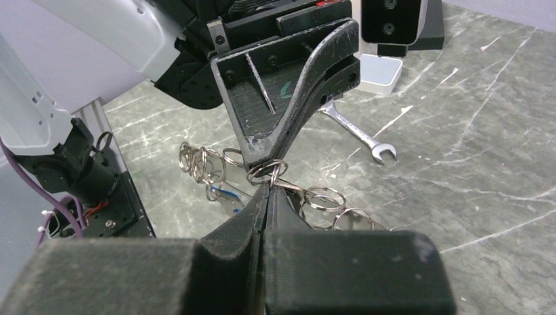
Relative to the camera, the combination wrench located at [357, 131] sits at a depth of 17 in.
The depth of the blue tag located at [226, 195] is 17 in.
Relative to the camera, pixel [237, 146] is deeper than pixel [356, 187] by 4 in.
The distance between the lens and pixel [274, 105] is 6 in.
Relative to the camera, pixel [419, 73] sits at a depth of 19 in.
